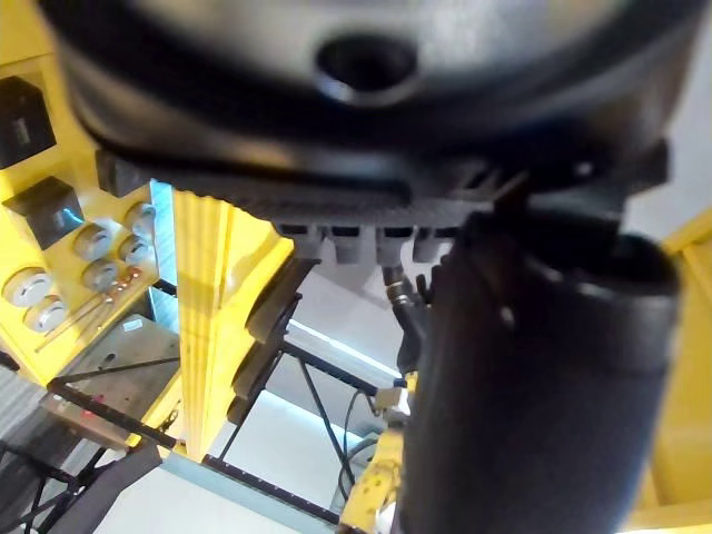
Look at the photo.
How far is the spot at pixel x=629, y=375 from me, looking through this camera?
0.044m
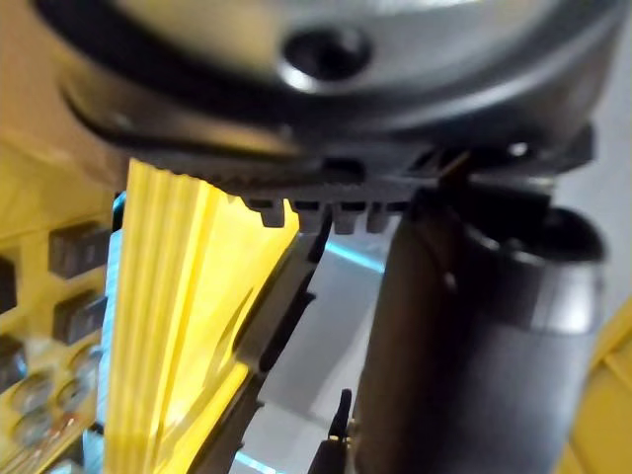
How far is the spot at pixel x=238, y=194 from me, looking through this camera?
0.082m
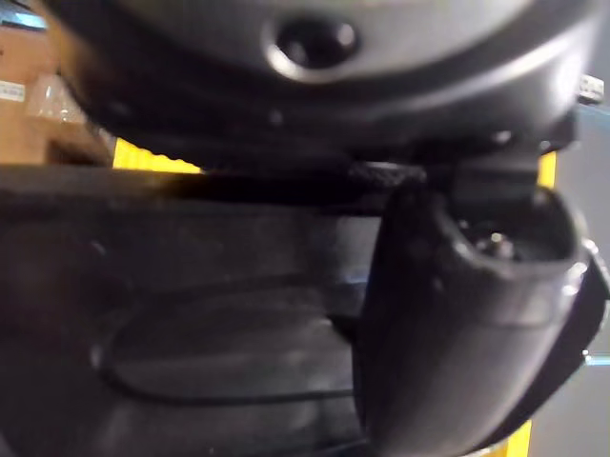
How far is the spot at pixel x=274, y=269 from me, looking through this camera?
0.072m
